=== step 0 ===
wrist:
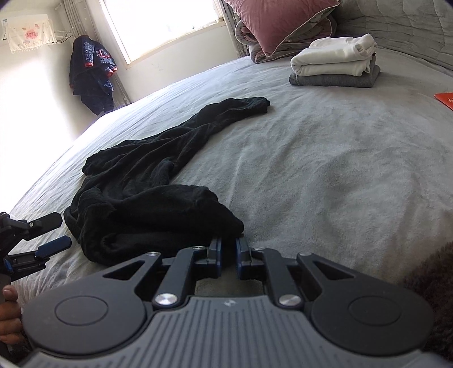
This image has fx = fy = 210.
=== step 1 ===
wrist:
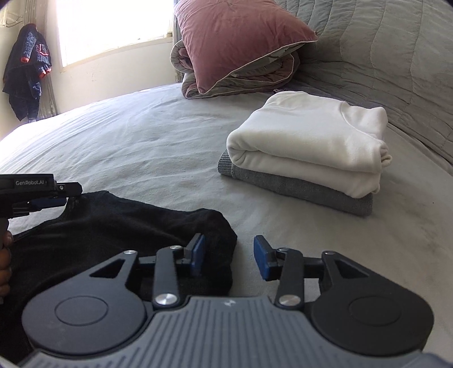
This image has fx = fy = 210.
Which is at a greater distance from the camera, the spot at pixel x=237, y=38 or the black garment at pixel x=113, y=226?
The spot at pixel x=237, y=38, I'd say.
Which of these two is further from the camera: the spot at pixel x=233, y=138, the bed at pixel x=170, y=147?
My answer is the bed at pixel x=170, y=147.
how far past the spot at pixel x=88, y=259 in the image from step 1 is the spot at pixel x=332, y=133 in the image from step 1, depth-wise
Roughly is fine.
The spot at pixel x=332, y=133 in the image from step 1 sits 4 cm further back.
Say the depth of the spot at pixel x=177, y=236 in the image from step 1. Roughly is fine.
17 cm or so.
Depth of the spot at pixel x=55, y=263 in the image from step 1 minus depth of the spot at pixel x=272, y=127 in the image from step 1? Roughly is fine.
My estimate is -8 cm.
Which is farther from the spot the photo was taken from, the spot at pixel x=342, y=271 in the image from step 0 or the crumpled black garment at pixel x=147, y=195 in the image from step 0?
The crumpled black garment at pixel x=147, y=195 in the image from step 0 is the farther one.
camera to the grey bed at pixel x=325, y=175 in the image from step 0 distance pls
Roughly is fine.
It's roughly 18 cm from the lens.
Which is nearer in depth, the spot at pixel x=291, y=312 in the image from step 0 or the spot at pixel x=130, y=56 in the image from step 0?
The spot at pixel x=291, y=312 in the image from step 0 is closer to the camera.
